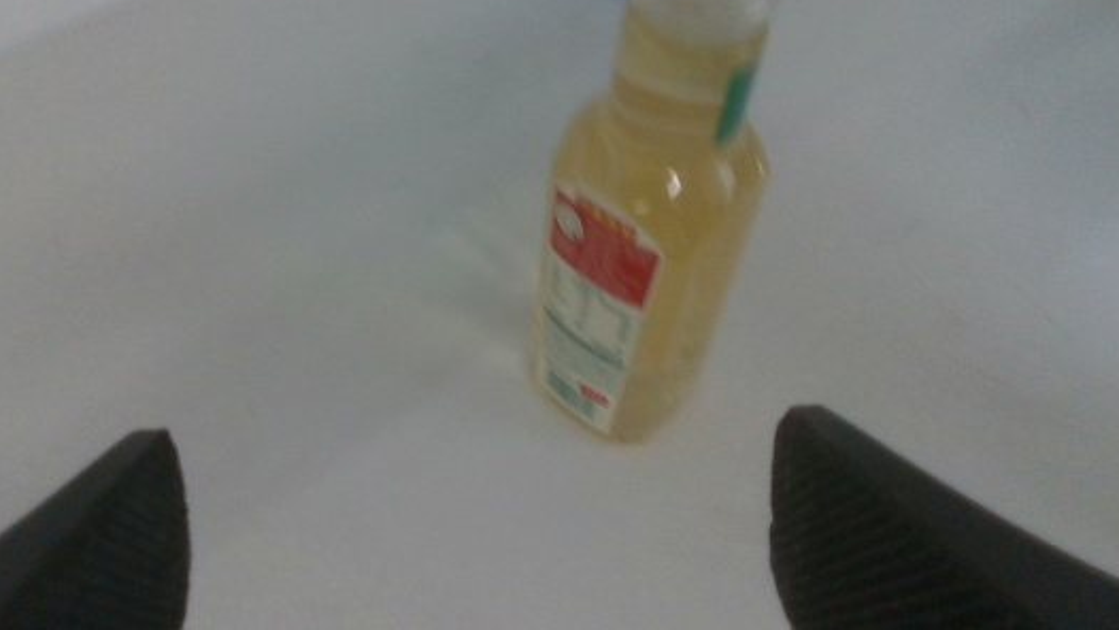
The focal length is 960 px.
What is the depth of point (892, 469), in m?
0.098
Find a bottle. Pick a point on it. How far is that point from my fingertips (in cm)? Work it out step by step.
Where the fingertips would meet: at (488, 496), depth ≈ 11.9 cm
Bottle: at (660, 162), depth ≈ 28.4 cm
Ahead = object depth − fingertip depth = 28.4 − 11.9 = 16.5 cm
Right of the fingertips ≈ 5.6 cm
Down from the fingertips ≈ -5.5 cm
Distance = √(ahead² + right² + down²) = √(16.5² + 5.6² + (-5.5)²) = 18.3 cm
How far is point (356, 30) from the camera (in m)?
0.594
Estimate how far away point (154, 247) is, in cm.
47.2
